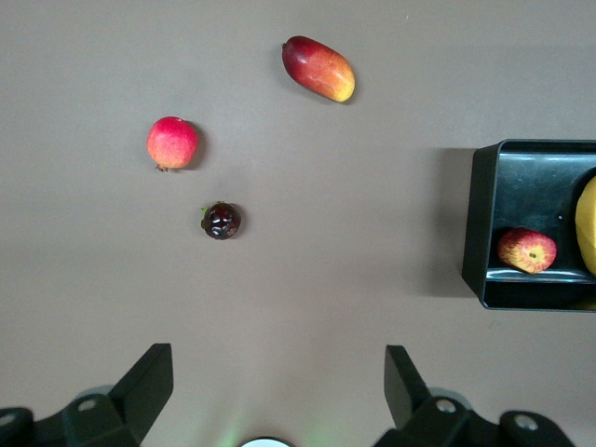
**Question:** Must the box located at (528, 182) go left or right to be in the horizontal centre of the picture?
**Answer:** left

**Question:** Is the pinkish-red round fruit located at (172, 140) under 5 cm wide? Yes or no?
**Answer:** no

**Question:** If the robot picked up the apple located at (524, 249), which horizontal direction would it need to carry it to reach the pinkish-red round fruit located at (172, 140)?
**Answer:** left

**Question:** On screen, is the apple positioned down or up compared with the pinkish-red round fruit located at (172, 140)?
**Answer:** down

